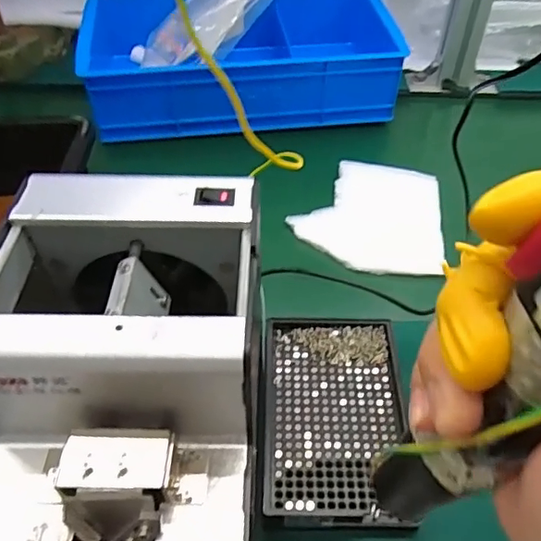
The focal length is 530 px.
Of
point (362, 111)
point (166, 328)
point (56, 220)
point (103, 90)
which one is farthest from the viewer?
point (362, 111)

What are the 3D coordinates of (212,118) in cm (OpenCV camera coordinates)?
(-6.8, -17.7, 62.1)

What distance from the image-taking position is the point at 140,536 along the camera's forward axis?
8.72 inches

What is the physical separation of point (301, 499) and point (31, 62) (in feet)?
2.098

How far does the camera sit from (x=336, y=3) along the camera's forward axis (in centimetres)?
68.8

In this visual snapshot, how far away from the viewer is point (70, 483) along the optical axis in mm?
220

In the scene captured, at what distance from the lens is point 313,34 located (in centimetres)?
71.4

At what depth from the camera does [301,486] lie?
30.8 centimetres

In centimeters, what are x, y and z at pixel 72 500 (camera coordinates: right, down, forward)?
(-8.3, 9.6, 22.2)

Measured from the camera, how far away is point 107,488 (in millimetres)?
222

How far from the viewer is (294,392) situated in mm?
350

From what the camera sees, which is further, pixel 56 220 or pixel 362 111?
pixel 362 111

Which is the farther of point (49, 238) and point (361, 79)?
point (361, 79)

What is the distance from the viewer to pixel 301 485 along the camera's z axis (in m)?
0.309

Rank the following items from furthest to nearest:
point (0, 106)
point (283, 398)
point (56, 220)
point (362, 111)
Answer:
point (0, 106)
point (362, 111)
point (283, 398)
point (56, 220)

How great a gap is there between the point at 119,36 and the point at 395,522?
62.8cm

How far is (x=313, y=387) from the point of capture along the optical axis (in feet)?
1.159

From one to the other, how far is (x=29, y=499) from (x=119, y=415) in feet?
0.167

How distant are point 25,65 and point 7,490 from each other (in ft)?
1.955

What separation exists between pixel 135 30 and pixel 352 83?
0.966 feet

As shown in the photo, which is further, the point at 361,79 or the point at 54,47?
the point at 54,47

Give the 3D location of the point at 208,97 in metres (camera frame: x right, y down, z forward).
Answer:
(-0.069, -0.194, 0.598)

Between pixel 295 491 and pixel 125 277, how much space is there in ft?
0.519
